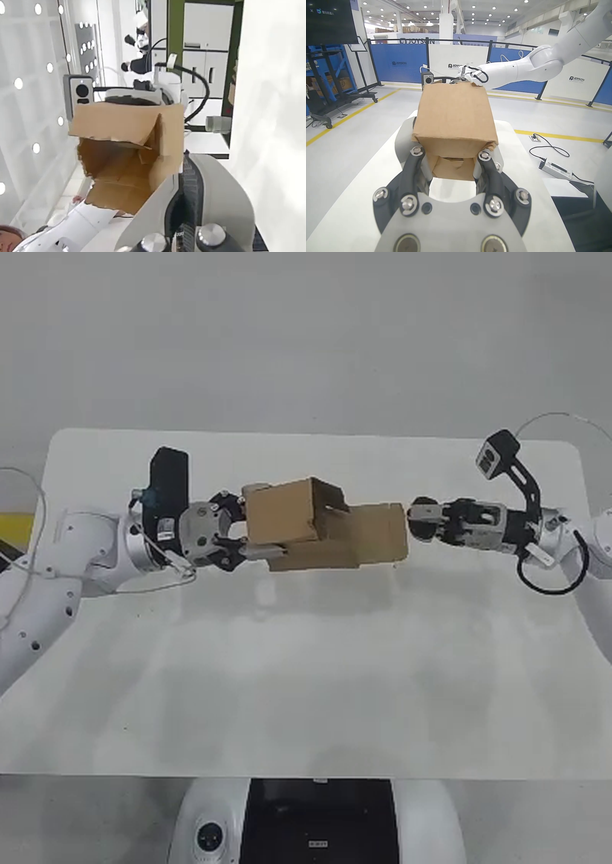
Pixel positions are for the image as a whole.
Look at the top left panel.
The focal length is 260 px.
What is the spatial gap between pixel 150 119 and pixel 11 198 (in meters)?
5.58

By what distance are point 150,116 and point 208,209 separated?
0.441 ft

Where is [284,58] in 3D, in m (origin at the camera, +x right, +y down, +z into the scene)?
(0.220, -0.117, 0.418)

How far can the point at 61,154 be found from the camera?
6.64 meters

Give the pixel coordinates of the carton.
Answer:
[126,142]

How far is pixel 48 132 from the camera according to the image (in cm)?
626.9

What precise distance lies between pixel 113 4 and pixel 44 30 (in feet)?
5.28

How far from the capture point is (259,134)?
0.52 m

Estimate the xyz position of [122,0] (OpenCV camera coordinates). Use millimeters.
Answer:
(-633, -2696, 6102)

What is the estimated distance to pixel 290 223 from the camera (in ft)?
1.27

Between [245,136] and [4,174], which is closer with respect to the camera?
[245,136]

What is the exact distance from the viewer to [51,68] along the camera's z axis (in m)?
6.42

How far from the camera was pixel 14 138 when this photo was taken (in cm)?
518.2

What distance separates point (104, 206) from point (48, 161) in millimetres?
6418

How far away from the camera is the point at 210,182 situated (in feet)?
0.32

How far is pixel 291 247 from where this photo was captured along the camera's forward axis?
1.251 feet

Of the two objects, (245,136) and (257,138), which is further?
(245,136)

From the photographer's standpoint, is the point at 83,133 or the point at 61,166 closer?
the point at 83,133
